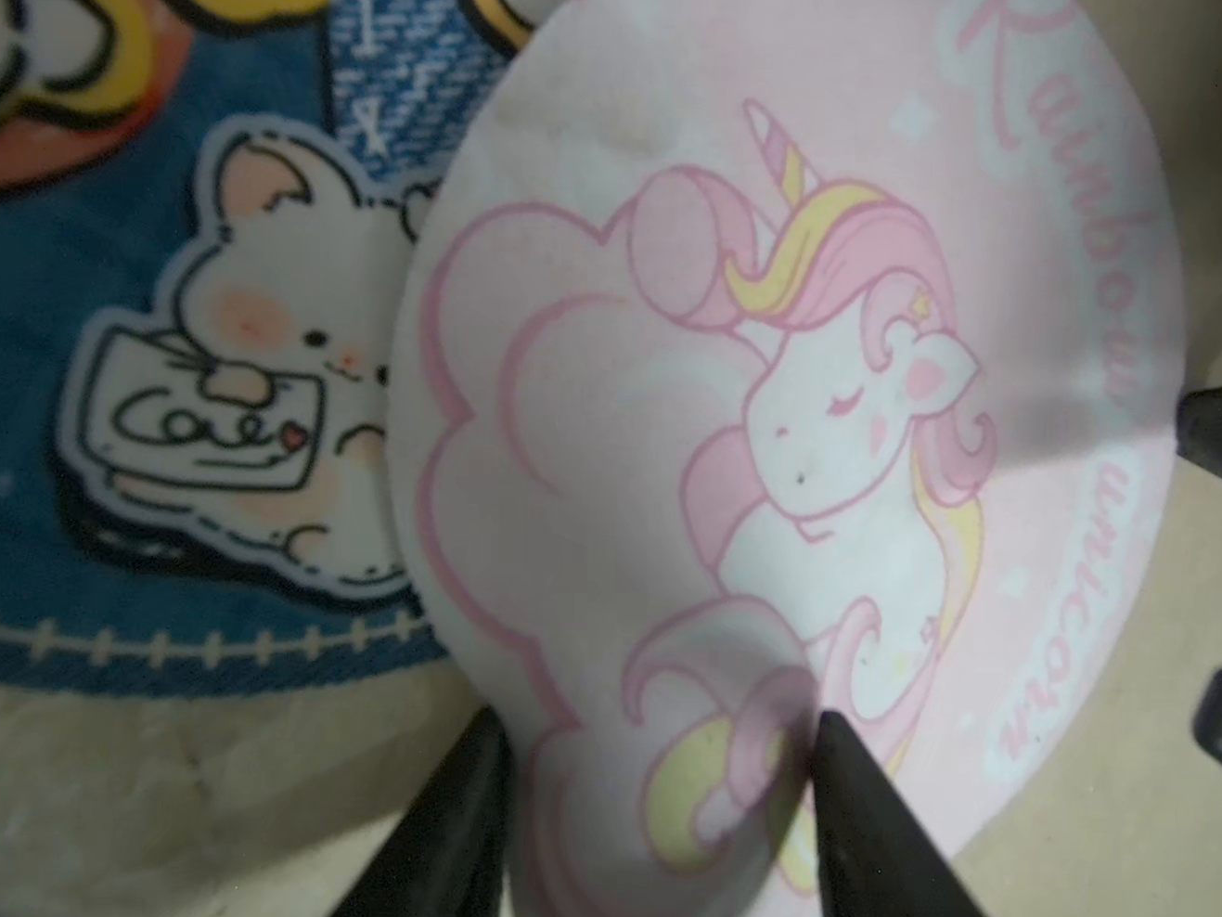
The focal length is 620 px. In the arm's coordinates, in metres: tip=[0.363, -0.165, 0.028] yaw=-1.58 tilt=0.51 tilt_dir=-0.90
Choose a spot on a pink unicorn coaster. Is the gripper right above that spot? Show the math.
Pink unicorn coaster: at (778, 331)
Where the gripper would land: (687, 746)
Offset right in the image ≈ 0.016 m
Offset up in the image ≈ 0.058 m
Image right, in the arm's axes = (cos(yaw), sin(yaw)) = (cos(-1.58), sin(-1.58)) = (-0.009, -1.000)
Image up, in the arm's axes = (-sin(yaw), cos(yaw)) = (1.000, -0.009)
Move = offset right × image right + offset up × image up = 0.016 × (-0.009, -1.000) + 0.058 × (1.000, -0.009) = (0.058, -0.017) m
Target = tip + move = (0.363, -0.165) + (0.058, -0.017) = (0.421, -0.182) m
Distance to move = √(0.058² + (-0.017)²) = 0.060 m
Lined up (within 0.02 m)? 0.060 ≥ 0.02, so no
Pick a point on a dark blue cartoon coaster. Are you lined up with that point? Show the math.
Dark blue cartoon coaster: at (6, 450)
Where the gripper would land: (687, 746)
Offset right in the image ≈ -0.073 m
Offset up in the image ≈ 0.049 m
Image right, in the arm's axes = (cos(yaw), sin(yaw)) = (cos(-1.58), sin(-1.58)) = (-0.009, -1.000)
Image up, in the arm's axes = (-sin(yaw), cos(yaw)) = (1.000, -0.009)
Move = offset right × image right + offset up × image up = -0.073 × (-0.009, -1.000) + 0.049 × (1.000, -0.009) = (0.050, 0.073) m
Target = tip + move = (0.363, -0.165) + (0.050, 0.073) = (0.413, -0.092) m
Distance to move = √(0.050² + 0.073²) = 0.088 m
Lined up (within 0.02 m)? 0.088 ≥ 0.02, so no
